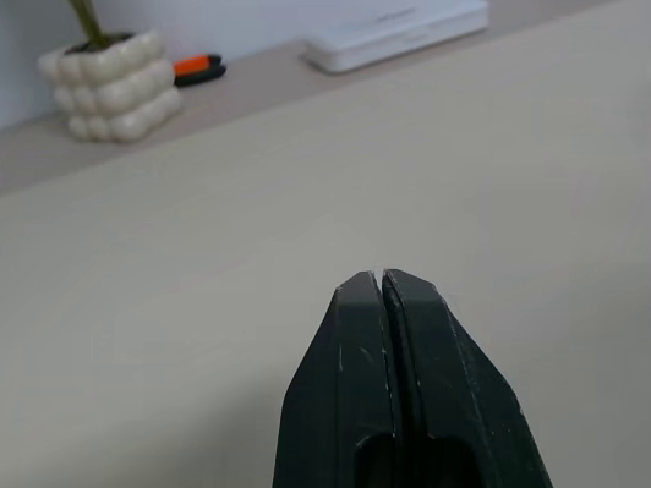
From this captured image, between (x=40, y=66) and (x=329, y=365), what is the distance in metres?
0.462

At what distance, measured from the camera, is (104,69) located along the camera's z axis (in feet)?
1.306

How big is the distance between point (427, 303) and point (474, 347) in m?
0.010

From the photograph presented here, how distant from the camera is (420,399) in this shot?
0.201 feet

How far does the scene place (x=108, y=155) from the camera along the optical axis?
41.5 centimetres

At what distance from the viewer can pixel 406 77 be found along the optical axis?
0.438 meters

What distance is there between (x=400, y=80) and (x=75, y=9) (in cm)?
28.4

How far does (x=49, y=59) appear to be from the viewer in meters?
0.414

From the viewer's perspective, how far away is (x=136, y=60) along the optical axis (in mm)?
419

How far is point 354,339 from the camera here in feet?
0.233

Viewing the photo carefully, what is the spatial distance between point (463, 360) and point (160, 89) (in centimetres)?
44.6

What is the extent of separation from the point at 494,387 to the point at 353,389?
0.020m

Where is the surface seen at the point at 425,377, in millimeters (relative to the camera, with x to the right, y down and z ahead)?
(13, 18, 64)

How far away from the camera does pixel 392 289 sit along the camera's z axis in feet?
0.270

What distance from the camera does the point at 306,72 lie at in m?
0.497

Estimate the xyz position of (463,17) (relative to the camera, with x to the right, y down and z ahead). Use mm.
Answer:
(142, -234, 495)

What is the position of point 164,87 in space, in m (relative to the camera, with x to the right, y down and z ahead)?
(-0.150, -0.146, 0.452)
